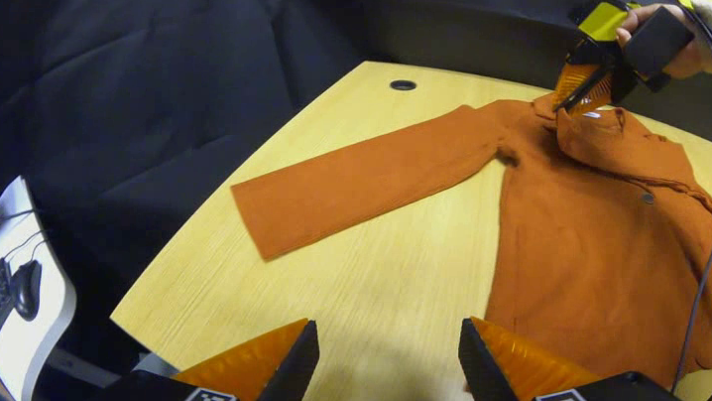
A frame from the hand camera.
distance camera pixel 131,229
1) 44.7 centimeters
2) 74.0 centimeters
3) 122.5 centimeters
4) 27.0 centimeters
2
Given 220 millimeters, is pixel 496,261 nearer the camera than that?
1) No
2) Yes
1
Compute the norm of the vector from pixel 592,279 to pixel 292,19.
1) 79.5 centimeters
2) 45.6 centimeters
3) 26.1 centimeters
1
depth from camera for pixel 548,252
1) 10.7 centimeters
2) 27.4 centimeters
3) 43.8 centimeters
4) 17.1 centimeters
2
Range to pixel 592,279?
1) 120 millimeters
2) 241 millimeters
2
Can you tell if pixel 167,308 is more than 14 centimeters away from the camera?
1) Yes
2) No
1
